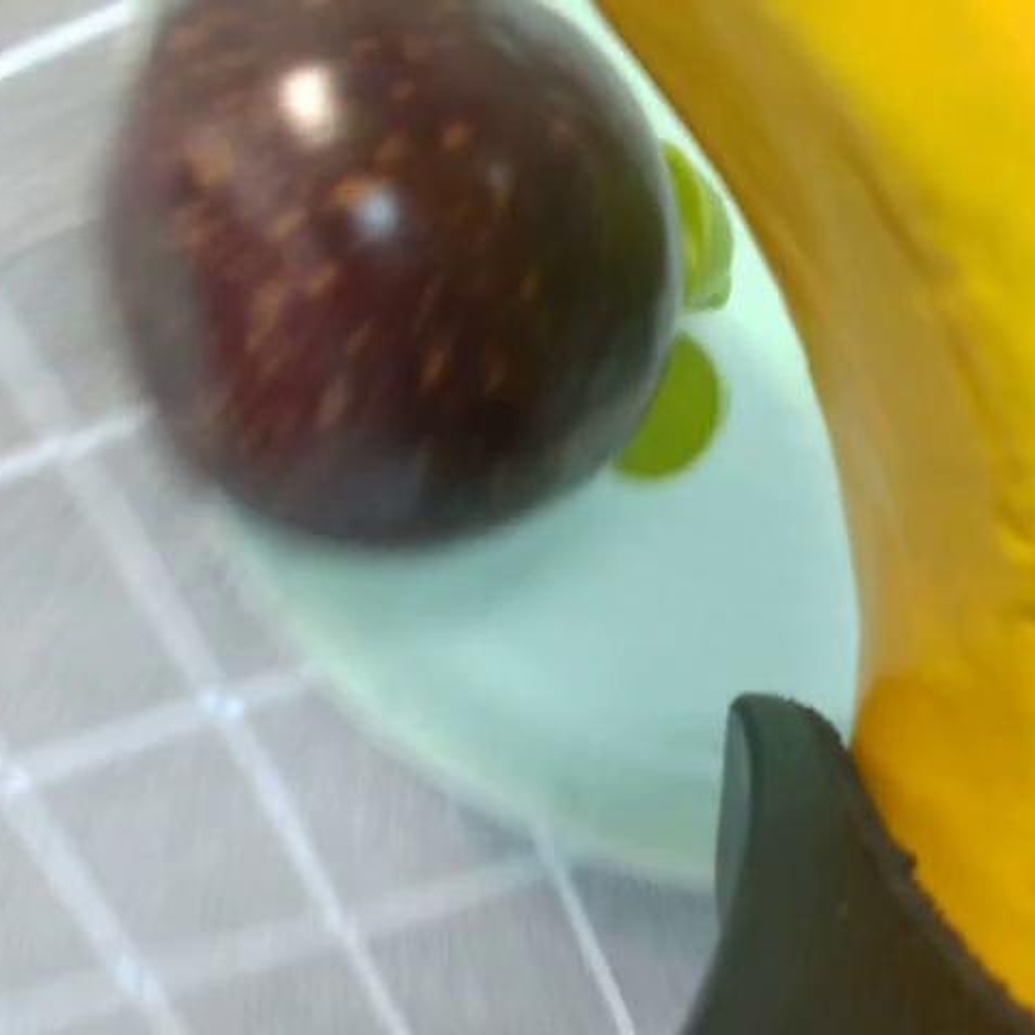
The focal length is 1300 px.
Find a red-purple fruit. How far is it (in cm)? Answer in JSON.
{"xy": [393, 216], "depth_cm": 11.4}
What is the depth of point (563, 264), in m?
0.120
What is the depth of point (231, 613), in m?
0.198
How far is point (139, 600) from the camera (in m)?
0.197
